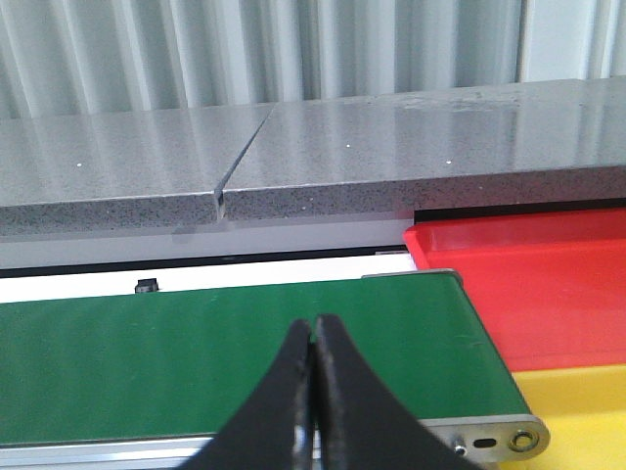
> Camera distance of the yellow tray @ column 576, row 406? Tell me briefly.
Approximately 33.2 cm.
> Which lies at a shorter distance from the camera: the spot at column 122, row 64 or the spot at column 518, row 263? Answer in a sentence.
The closer one is the spot at column 518, row 263.
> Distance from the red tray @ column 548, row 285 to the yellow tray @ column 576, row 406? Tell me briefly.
Around 17.3 cm.
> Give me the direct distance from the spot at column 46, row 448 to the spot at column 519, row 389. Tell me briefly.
Close to 25.8 cm.
